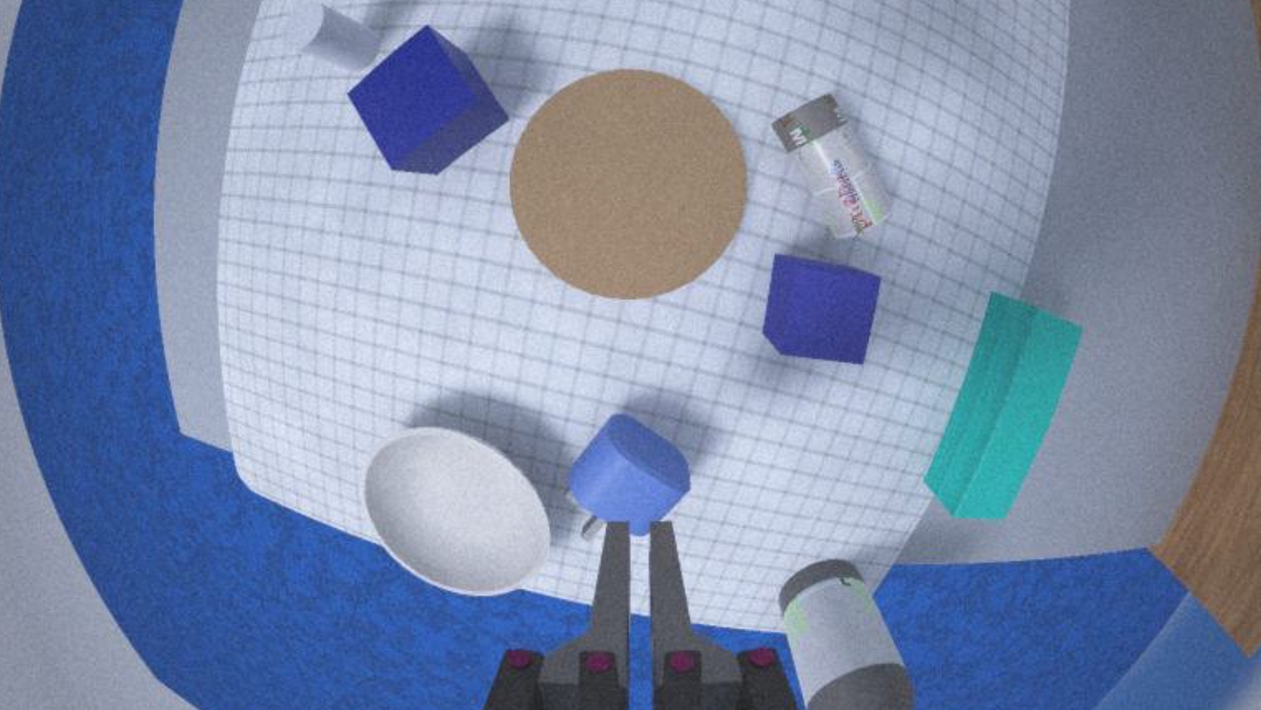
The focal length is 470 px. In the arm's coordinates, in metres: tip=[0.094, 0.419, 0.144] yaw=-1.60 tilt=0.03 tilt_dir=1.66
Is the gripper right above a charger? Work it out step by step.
Charger: pixel (628, 477)
Spot straight below the gripper: (642, 464)
Error right in the image ≈ -0.005 m
Error up in the image ≈ -0.005 m
Image right, in the arm's axes = (cos(yaw), sin(yaw)) = (cos(-1.60), sin(-1.60)) = (-0.029, -1.000)
Image up, in the arm's axes = (-sin(yaw), cos(yaw)) = (1.000, -0.029)
Move = error right × image right + error up × image up = -0.005 × (-0.029, -1.000) + (-0.005) × (1.000, -0.029) = (-0.005, 0.005) m
Target = tip + move = (0.094, 0.419) + (-0.005, 0.005) = (0.089, 0.424) m
Length of the move = √((-0.005)² + 0.005²) = 0.007 m
Lined up (within 0.02 m)? 0.007 < 0.02, so yes
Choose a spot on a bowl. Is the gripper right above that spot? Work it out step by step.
Bowl: pixel (454, 510)
Spot straight below the gripper: (642, 464)
Error right in the image ≈ -0.095 m
Error up in the image ≈ -0.049 m
Image right, in the arm's axes = (cos(yaw), sin(yaw)) = (cos(-1.60), sin(-1.60)) = (-0.029, -1.000)
Image up, in the arm's axes = (-sin(yaw), cos(yaw)) = (1.000, -0.029)
Move = error right × image right + error up × image up = -0.095 × (-0.029, -1.000) + (-0.049) × (1.000, -0.029) = (-0.046, 0.096) m
Target = tip + move = (0.094, 0.419) + (-0.046, 0.096) = (0.048, 0.515) m
Length of the move = √((-0.046)² + 0.096²) = 0.106 m
Lined up (within 0.02 m)? 0.106 ≥ 0.02, so no
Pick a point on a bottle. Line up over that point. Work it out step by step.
Bottle: pixel (849, 672)
Spot straight below the gripper: (642, 464)
Error right in the image ≈ 0.090 m
Error up in the image ≈ -0.085 m
Image right, in the arm's axes = (cos(yaw), sin(yaw)) = (cos(-1.60), sin(-1.60)) = (-0.029, -1.000)
Image up, in the arm's axes = (-sin(yaw), cos(yaw)) = (1.000, -0.029)
Move = error right × image right + error up × image up = 0.090 × (-0.029, -1.000) + (-0.085) × (1.000, -0.029) = (-0.088, -0.088) m
Target = tip + move = (0.094, 0.419) + (-0.088, -0.088) = (0.006, 0.331) m
Length of the move = √((-0.088)² + (-0.088)²) = 0.124 m
Lined up already (within 0.02 m)? 0.124 ≥ 0.02, so no
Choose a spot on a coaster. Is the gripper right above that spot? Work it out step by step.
Coaster: pixel (628, 184)
Spot straight below the gripper: (642, 464)
Error right in the image ≈ -0.006 m
Error up in the image ≈ 0.099 m
Image right, in the arm's axes = (cos(yaw), sin(yaw)) = (cos(-1.60), sin(-1.60)) = (-0.029, -1.000)
Image up, in the arm's axes = (-sin(yaw), cos(yaw)) = (1.000, -0.029)
Move = error right × image right + error up × image up = -0.006 × (-0.029, -1.000) + 0.099 × (1.000, -0.029) = (0.099, 0.003) m
Target = tip + move = (0.094, 0.419) + (0.099, 0.003) = (0.193, 0.422) m
Length of the move = √(0.099² + 0.003²) = 0.099 m
Lined up (within 0.02 m)? 0.099 ≥ 0.02, so no
